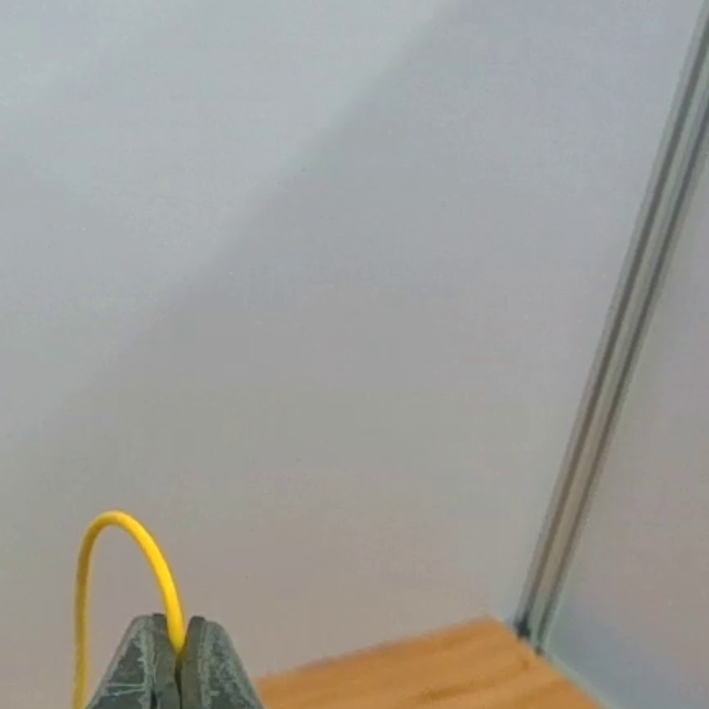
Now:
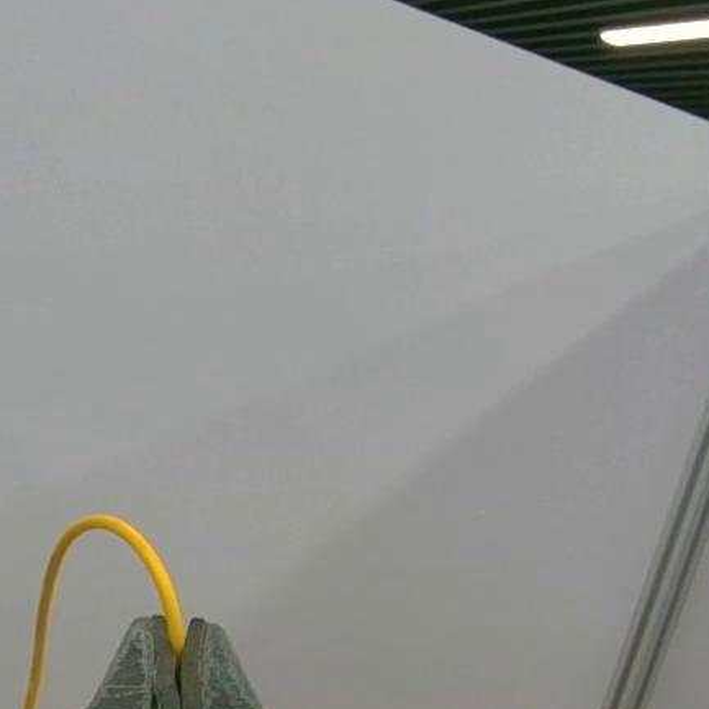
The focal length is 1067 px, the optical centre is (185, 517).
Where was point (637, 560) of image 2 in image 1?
[646, 139]
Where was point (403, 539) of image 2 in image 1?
[388, 144]
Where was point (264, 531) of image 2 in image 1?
[233, 152]
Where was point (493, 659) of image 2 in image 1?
[494, 268]
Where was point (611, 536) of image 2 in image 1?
[617, 113]
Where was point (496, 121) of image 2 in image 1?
out of view
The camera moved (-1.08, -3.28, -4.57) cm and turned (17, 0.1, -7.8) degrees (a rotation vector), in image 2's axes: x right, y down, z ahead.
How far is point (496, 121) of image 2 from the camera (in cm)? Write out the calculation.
Match in image 1: out of view, so can't triangulate
Depth ≈ 83.9 cm
